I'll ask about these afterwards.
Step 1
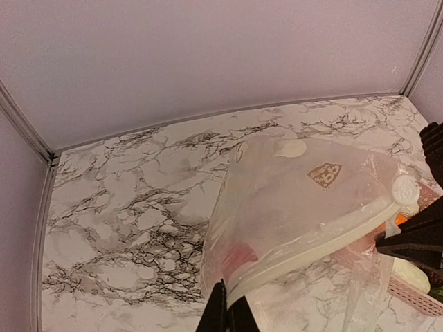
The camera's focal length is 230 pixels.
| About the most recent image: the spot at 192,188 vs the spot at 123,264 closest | the spot at 123,264 |
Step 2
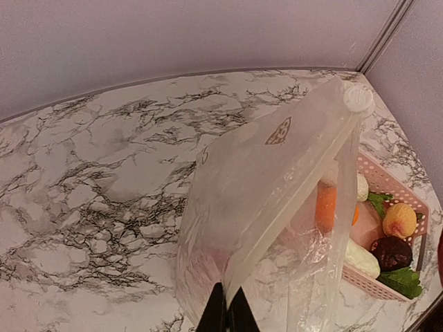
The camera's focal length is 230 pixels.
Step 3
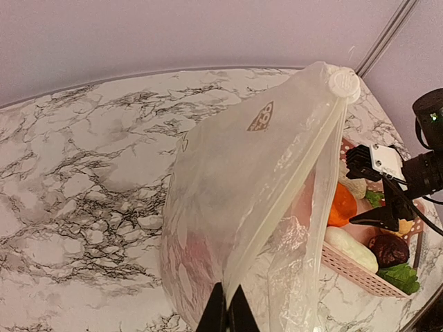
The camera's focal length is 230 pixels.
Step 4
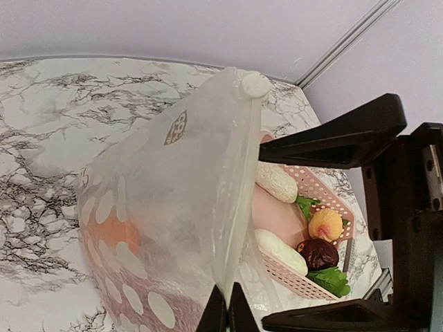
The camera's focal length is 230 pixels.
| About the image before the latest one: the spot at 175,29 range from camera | 42.8 cm |
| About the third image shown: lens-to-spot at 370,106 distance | 60.7 cm |
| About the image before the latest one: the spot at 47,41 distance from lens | 33.0 cm |
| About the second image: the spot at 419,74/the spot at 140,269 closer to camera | the spot at 140,269 |
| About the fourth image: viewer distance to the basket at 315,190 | 47.2 cm |
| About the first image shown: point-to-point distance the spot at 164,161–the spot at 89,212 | 20.1 cm |
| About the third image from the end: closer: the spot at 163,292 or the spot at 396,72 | the spot at 163,292 |
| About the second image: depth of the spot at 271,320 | 30.7 cm |
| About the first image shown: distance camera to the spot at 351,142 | 50.6 cm |
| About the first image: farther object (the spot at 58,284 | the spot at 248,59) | the spot at 248,59 |
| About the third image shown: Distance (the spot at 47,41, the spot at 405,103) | 96.1 cm |
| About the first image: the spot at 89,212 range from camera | 43.3 cm |
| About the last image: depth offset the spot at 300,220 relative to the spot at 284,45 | -13.2 cm |
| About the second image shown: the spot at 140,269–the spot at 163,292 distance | 4.8 cm |
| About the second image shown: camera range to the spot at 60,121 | 41.0 cm |
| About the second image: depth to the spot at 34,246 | 29.6 cm |
